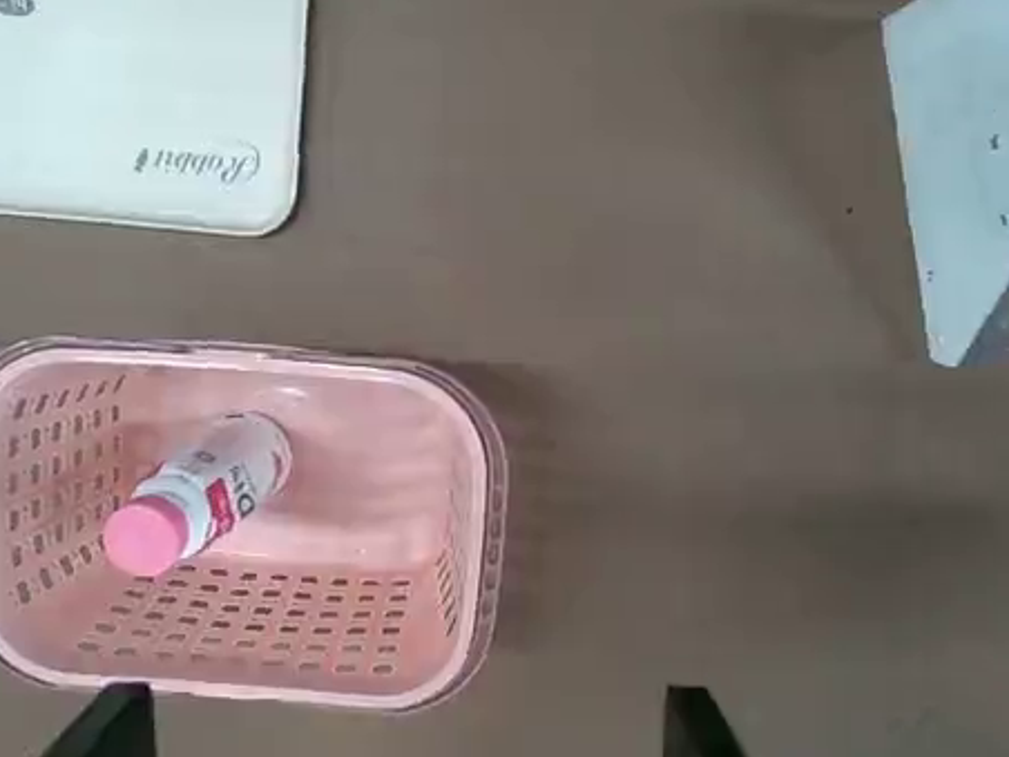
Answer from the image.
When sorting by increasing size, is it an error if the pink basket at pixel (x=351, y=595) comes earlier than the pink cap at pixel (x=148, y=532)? yes
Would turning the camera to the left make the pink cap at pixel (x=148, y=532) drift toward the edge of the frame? no
